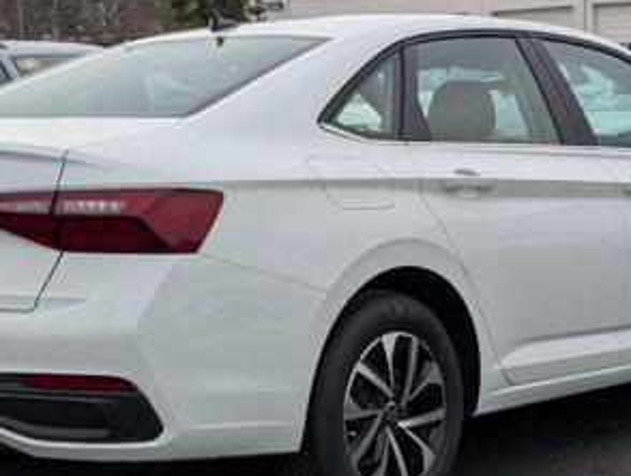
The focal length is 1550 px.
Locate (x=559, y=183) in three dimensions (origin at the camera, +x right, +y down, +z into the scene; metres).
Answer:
(0.83, -0.19, 5.28)

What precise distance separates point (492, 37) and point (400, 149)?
866 millimetres

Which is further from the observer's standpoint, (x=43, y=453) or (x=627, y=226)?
(x=627, y=226)

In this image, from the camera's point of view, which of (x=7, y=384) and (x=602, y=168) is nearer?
(x=7, y=384)

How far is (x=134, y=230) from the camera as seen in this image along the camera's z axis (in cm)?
406

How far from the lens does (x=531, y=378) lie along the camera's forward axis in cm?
517

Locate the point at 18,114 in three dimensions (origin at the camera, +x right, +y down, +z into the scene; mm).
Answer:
(-949, -394, 4941)

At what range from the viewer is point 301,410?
4311 millimetres

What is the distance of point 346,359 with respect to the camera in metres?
4.44

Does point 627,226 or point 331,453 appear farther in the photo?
point 627,226

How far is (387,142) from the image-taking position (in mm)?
4806

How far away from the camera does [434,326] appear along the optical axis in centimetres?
475

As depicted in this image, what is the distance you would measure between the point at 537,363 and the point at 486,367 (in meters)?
0.27

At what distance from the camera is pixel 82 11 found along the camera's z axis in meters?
73.9

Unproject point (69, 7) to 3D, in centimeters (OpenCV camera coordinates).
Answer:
(-1177, -1106, 7414)

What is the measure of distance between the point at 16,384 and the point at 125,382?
302 millimetres

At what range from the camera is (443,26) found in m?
5.28

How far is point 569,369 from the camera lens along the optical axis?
5295 mm

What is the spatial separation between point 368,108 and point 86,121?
0.88 metres

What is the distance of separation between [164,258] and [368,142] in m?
0.95

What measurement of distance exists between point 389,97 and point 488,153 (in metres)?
0.41
